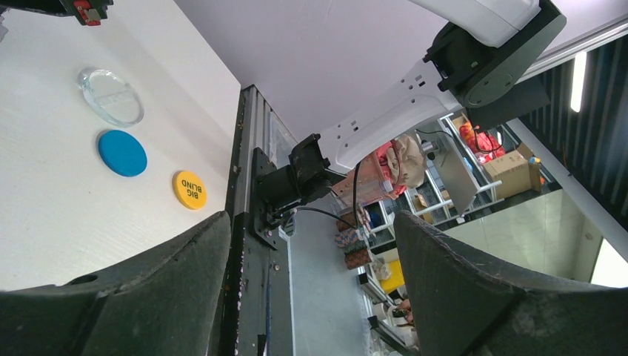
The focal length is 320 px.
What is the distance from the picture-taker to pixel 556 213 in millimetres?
3967

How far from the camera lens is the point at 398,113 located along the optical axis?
41.6 centimetres

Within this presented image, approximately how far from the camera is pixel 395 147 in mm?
993

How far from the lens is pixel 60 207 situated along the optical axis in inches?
9.67

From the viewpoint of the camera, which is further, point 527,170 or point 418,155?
point 527,170

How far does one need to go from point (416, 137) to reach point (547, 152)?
3.761 m

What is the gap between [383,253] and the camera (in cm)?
467.7

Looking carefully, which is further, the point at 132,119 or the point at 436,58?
the point at 436,58

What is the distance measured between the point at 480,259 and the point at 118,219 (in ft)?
0.988

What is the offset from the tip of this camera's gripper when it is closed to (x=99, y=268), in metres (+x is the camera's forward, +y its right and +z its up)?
(0.105, -0.173, -0.055)

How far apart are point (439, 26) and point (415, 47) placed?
63 mm

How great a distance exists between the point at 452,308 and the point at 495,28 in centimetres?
32.1

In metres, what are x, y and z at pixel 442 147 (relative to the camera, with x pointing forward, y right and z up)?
(1.059, 0.423, 0.104)

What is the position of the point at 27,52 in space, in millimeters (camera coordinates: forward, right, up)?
(274, -250, 110)

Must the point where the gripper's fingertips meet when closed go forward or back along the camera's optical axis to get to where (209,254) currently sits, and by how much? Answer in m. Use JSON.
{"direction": "back", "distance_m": 0.031}

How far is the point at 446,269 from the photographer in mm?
90

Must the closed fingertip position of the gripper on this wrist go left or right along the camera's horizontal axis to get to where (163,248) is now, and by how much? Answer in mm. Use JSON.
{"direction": "left", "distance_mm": 45}

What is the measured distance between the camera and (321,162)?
0.484 m

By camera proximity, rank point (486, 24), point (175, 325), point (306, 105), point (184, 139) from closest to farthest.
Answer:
point (175, 325) < point (486, 24) < point (184, 139) < point (306, 105)

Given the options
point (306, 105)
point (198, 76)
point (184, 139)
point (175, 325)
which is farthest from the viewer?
point (306, 105)

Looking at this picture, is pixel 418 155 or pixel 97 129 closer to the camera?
pixel 97 129

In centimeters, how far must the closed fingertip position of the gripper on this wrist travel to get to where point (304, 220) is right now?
55.3

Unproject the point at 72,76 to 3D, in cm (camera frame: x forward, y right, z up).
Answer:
(30.5, -23.6, 9.9)

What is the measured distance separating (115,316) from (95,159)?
28.3 centimetres

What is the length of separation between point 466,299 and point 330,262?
2.248 feet

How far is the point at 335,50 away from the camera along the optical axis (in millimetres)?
716

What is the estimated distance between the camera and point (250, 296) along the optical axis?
0.415 metres
